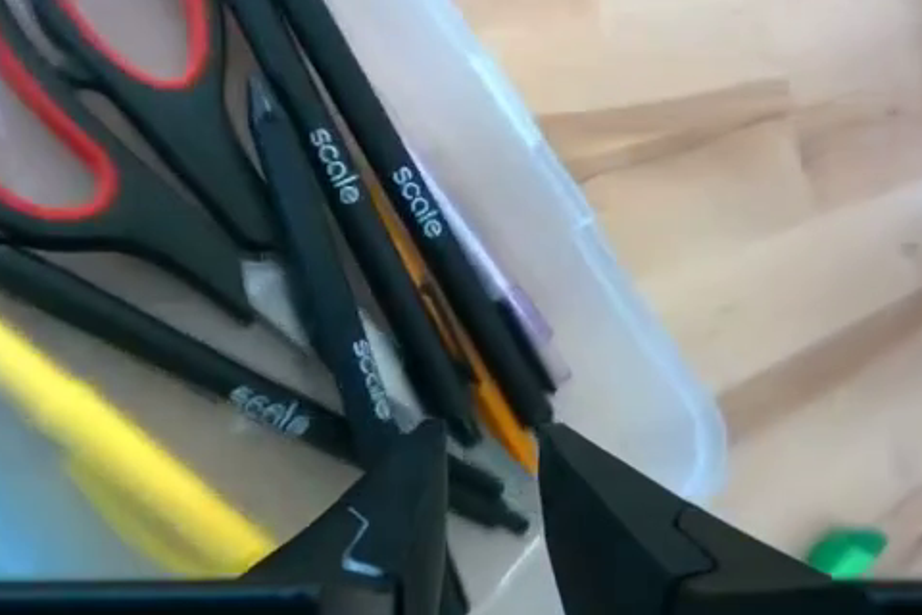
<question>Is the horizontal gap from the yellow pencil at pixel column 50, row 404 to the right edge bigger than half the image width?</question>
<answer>Yes.</answer>
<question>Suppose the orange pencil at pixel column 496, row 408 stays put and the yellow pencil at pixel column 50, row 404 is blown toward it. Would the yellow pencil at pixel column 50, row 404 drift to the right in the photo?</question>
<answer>Yes.</answer>
